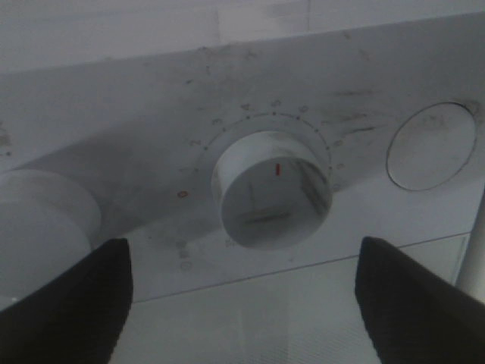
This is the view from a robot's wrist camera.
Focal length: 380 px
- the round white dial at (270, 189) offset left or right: 0.3 in to the right
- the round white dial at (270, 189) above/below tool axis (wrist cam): 1.0 in up
